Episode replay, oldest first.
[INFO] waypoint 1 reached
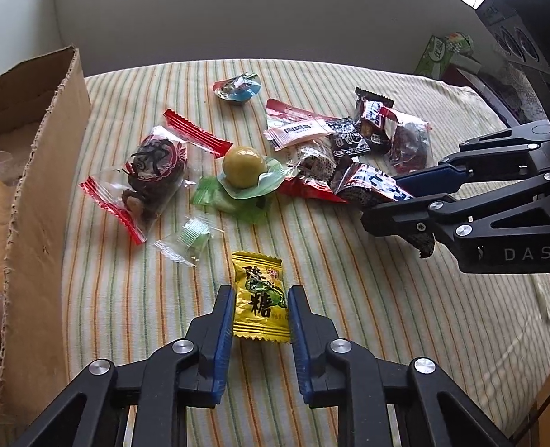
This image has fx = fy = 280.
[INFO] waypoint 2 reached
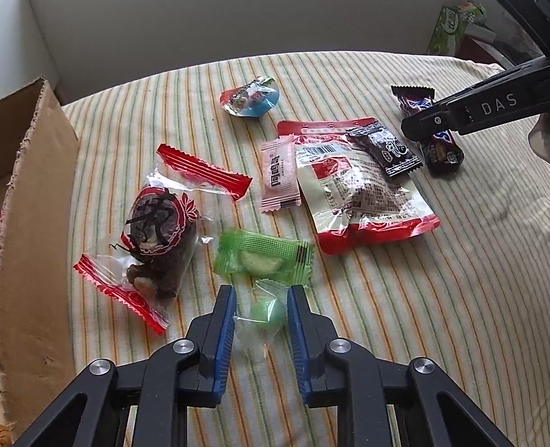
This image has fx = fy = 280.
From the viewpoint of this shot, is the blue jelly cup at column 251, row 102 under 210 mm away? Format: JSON {"result": true}
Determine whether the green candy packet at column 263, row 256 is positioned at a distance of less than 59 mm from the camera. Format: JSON {"result": false}
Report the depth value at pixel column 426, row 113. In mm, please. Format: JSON {"result_mm": 146}
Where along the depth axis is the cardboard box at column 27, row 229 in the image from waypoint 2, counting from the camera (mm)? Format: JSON {"result_mm": 85}
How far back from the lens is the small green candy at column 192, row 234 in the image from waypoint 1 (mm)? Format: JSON {"result_mm": 141}
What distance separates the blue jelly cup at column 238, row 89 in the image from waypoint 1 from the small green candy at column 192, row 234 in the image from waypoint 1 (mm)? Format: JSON {"result_mm": 135}
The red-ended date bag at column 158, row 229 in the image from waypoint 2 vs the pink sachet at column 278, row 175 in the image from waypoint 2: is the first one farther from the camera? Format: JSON {"result": false}
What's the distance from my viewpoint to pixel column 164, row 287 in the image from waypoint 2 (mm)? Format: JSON {"result_mm": 117}
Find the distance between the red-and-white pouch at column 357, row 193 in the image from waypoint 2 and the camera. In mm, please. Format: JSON {"result_mm": 140}
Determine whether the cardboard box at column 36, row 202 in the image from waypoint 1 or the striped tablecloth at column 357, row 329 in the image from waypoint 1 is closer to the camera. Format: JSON {"result": "cardboard box"}
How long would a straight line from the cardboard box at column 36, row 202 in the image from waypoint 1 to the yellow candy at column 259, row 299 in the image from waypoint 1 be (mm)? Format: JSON {"result_mm": 115}
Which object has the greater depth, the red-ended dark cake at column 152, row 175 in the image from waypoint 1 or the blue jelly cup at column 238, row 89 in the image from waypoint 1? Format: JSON {"result": "blue jelly cup"}
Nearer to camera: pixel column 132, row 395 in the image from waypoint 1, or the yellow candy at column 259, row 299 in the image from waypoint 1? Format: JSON {"result": "pixel column 132, row 395 in the image from waypoint 1"}
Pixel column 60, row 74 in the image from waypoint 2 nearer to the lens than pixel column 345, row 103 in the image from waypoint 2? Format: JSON {"result": false}
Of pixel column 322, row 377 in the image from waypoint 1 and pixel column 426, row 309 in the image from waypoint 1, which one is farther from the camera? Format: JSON {"result": "pixel column 426, row 309 in the image from waypoint 1"}
